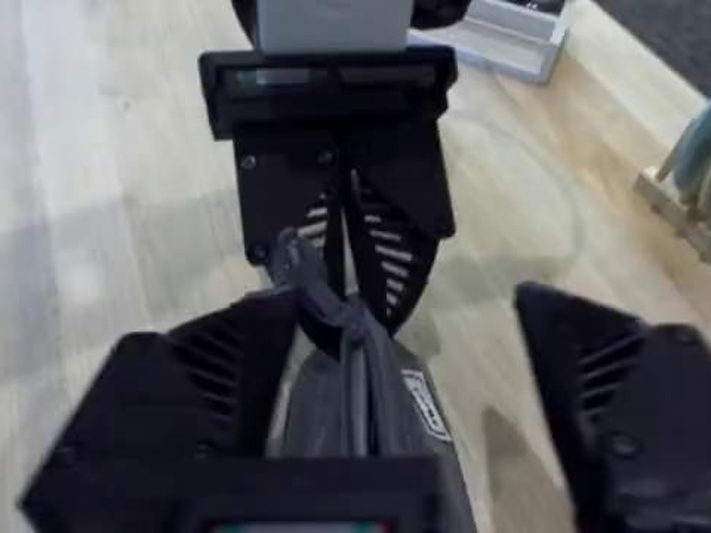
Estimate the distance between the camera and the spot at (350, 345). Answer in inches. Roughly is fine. 9 inches
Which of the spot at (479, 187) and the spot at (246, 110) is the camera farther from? the spot at (479, 187)
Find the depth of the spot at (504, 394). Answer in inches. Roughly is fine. 12 inches
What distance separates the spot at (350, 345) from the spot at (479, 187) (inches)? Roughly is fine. 8 inches
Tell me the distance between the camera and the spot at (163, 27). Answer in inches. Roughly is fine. 20 inches
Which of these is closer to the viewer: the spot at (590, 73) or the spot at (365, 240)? the spot at (365, 240)
